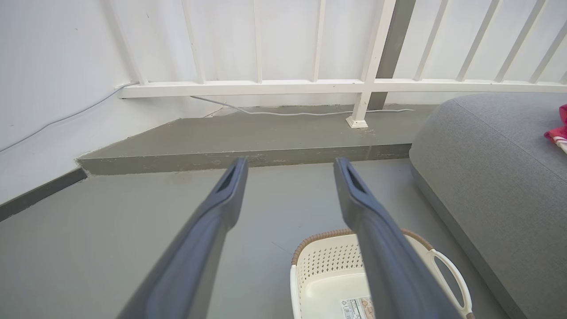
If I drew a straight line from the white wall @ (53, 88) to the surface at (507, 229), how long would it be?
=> about 1.122 metres
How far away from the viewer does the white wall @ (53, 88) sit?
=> about 0.559 metres
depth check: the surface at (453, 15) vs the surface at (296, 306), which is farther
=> the surface at (453, 15)
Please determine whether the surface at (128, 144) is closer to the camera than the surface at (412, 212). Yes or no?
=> no
